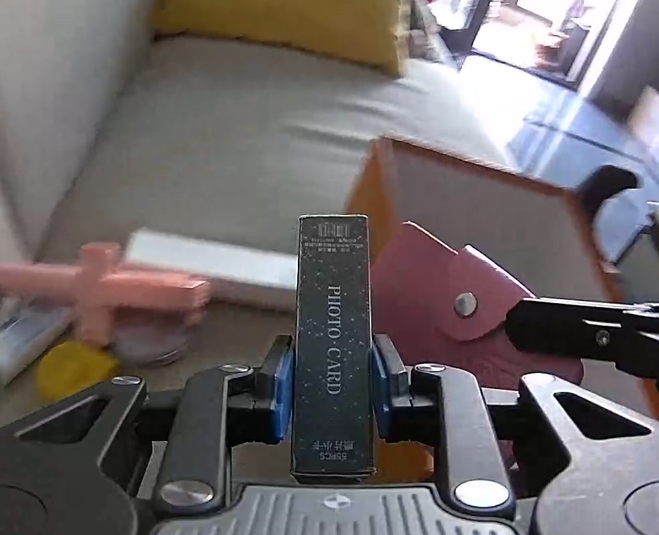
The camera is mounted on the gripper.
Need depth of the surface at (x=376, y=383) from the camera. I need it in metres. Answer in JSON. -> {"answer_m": 0.121}
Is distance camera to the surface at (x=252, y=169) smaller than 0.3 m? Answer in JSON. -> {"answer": false}
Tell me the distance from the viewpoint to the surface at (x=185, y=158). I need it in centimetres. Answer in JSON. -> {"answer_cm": 52.6}
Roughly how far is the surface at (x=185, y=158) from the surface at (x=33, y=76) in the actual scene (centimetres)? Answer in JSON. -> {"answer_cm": 19.3}
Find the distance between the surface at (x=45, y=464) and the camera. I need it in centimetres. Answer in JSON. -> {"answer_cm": 6.3}
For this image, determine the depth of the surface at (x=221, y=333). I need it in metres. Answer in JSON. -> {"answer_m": 0.387}
